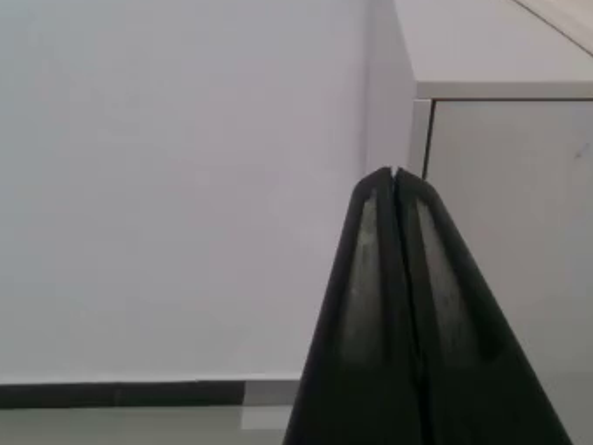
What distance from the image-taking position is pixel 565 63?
9.88 inches

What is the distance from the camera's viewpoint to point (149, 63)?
52.1 cm

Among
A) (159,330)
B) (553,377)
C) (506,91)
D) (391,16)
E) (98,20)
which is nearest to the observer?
(506,91)

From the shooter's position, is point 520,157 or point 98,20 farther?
point 98,20

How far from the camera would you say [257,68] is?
520 mm

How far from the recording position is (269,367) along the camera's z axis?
0.83 metres

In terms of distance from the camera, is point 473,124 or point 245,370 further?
point 245,370

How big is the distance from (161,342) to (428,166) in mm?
607

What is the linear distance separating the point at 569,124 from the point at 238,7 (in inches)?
12.73

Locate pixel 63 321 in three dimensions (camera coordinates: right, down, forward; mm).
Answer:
(-298, 128, 762)

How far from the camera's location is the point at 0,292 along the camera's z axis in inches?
28.49

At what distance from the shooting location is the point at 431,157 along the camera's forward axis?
0.26 m

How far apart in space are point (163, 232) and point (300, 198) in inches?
6.39

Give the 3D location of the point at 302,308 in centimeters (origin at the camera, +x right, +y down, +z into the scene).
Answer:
(0.9, 10.9, 73.4)

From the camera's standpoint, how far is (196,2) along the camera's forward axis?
0.49 m

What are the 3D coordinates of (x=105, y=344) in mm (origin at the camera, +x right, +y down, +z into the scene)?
(-255, 164, 793)

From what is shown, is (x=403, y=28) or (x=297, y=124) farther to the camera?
(x=297, y=124)

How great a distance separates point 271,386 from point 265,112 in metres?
0.46

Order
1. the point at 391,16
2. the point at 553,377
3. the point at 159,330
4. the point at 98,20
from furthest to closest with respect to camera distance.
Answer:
1. the point at 159,330
2. the point at 98,20
3. the point at 553,377
4. the point at 391,16

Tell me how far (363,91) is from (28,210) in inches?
14.96

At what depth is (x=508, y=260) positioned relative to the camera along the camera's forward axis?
0.31m

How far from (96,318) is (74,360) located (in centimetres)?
10.4

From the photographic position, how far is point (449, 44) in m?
0.26
